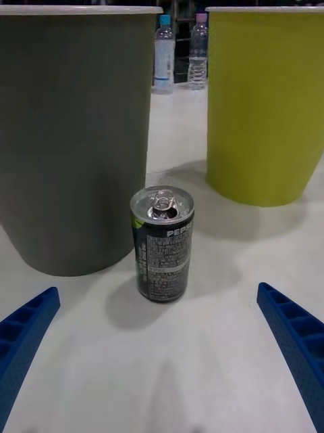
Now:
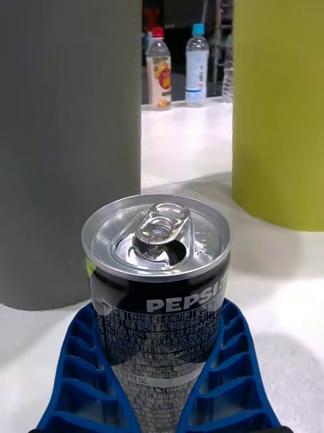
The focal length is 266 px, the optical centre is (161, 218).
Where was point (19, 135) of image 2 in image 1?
[84, 154]
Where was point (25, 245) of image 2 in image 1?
[75, 227]
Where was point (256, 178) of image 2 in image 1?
[226, 169]
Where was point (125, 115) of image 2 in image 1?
[143, 133]
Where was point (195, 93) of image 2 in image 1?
[164, 81]
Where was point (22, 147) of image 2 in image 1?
[84, 161]
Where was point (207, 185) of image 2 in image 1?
[185, 172]
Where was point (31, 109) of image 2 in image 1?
[93, 137]
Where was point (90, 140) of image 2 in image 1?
[124, 153]
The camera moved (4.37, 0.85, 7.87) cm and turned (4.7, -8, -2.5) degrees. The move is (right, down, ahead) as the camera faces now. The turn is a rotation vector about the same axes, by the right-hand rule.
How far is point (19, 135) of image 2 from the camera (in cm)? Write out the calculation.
In image 1: (84, 154)
Lens distortion: small
Without the rotation = (84, 154) rotated by (-4.7, 8, 2.5) degrees = (126, 176)
Disparity in x = 126 - 19 = 107 px
Pixels from centre = 126 - 161 = -35 px
Depth = (focal length × move right - pixels from centre × move ahead) / disparity = (266 × 4.37 - (-35) × 7.87) / 107 = (1162.42 - (-275.45)) / 107 = 1437.87 / 107 = 13.4 cm
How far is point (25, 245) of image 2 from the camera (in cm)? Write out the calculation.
In image 1: (75, 227)
Lens distortion: small
Without the rotation = (75, 227) rotated by (-4.7, 8, 2.5) degrees = (113, 245)
Disparity in x = 113 - 25 = 88 px
Pixels from centre = 113 - 161 = -48 px
Depth = (focal length × move right - pixels from centre × move ahead) / disparity = (266 × 4.37 - (-48) × 7.87) / 88 = (1162.42 - (-377.76)) / 88 = 1540.18 / 88 = 17.5 cm
